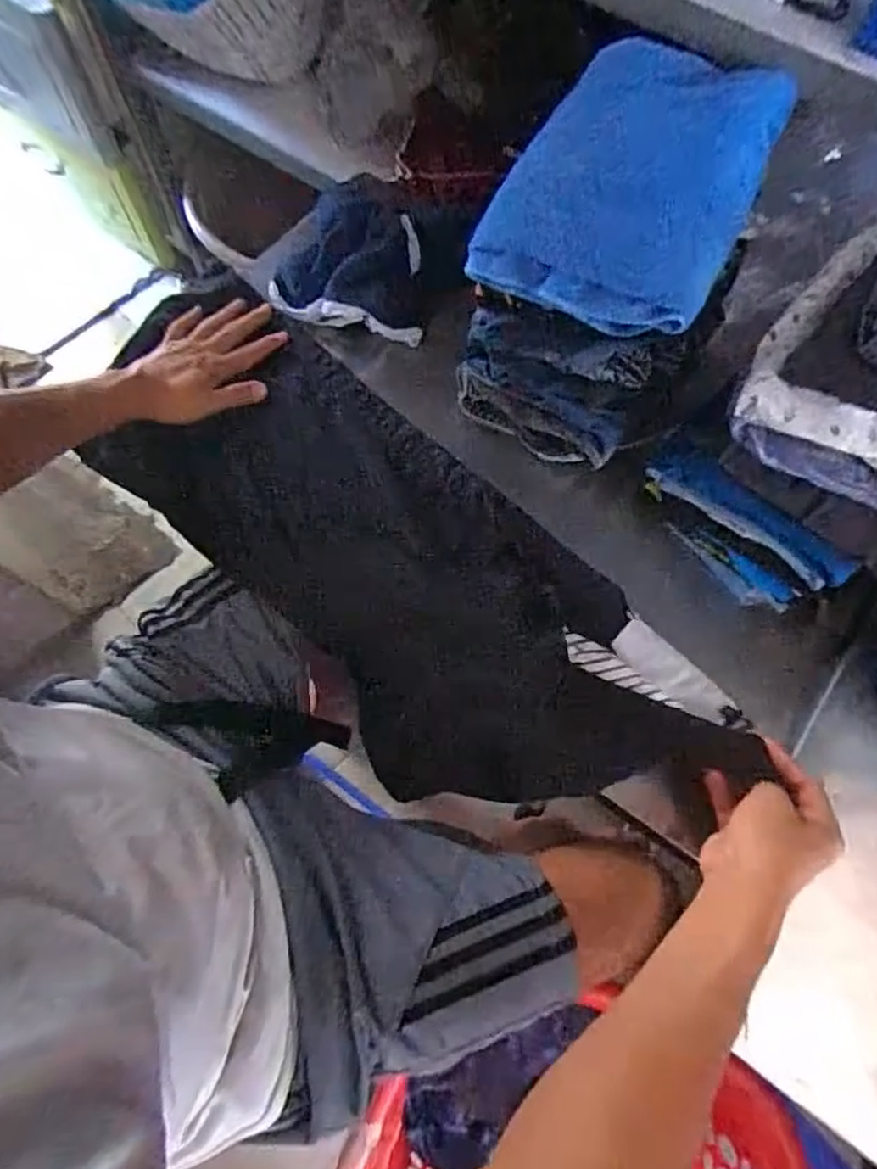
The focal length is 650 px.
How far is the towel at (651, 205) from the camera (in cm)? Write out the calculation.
Opposite edges: (687, 52), (576, 321)
Real span ≈ 23.2 cm
Apparent span = √((687 − 576)² + (321 − 52)²) = 291 px
Distance from the camera = focal length × real span ÷ apparent span = 650 × 23.2 ÷ 291 = 51.8 cm
